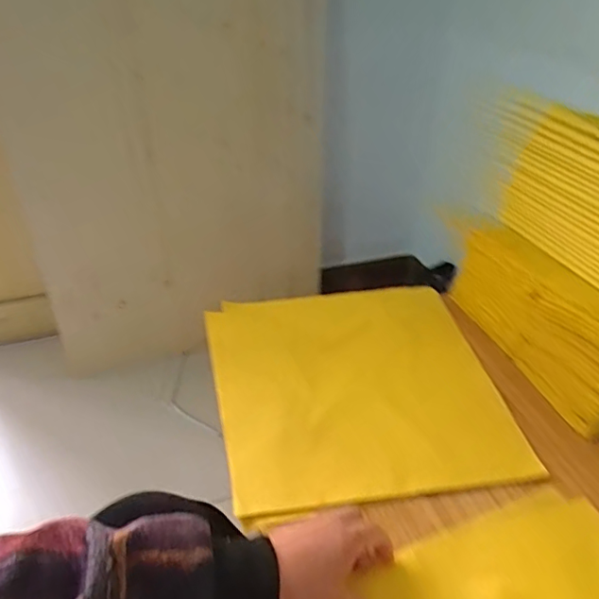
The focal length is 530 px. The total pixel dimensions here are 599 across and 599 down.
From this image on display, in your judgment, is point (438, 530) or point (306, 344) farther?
point (306, 344)

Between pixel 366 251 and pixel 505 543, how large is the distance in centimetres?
98.0

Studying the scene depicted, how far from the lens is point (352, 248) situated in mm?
1366

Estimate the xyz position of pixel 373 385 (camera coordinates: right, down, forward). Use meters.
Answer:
(0.083, 0.097, 0.597)

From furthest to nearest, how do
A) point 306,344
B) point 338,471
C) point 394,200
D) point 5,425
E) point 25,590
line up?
point 394,200 > point 5,425 > point 306,344 > point 338,471 > point 25,590

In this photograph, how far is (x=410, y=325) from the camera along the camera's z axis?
0.666 meters

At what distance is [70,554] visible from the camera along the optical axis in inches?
12.49

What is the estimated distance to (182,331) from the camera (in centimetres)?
127.2

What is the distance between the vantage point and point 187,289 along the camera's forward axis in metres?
1.200

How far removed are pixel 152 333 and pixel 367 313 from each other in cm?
71.7

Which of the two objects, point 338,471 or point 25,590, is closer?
point 25,590

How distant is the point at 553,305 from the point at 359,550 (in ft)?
1.101

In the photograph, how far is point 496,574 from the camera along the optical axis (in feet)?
1.394

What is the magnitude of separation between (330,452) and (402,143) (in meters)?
0.924

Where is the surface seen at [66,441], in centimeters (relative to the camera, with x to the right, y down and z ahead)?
(-50.2, 30.6, 114.8)

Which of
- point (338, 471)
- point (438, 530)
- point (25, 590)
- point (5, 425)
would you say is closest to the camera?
point (25, 590)

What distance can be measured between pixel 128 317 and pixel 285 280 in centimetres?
37.4

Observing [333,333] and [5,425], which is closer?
[333,333]

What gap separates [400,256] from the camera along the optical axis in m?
1.377

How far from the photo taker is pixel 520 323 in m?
0.610

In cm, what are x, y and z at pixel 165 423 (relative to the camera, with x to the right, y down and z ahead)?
(-28.6, 26.6, 114.1)

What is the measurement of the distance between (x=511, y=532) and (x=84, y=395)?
968 millimetres

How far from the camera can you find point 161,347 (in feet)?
4.218
